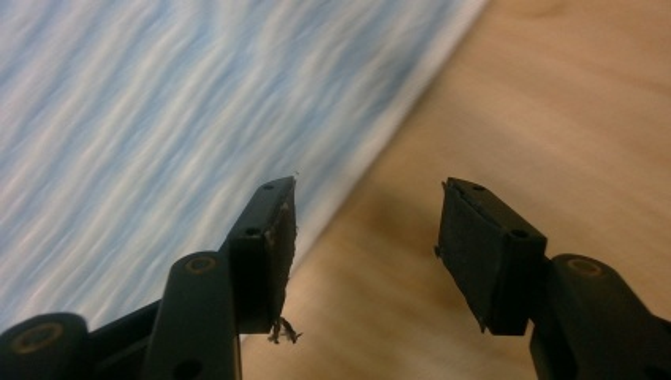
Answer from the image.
What is the depth value of the spot at column 417, row 230 (cm)?
13.5
please estimate depth for the spot at column 485, row 206
(Unit: cm)
8.2
how far the spot at column 417, row 230 from the spot at column 192, row 244
(Unit: cm)
9.0
Depth of the spot at column 155, row 279 from the viewer (cm)?
14.0
Is the spot at column 192, row 244 in excess of 20 cm from the lens? Answer yes or no.
no
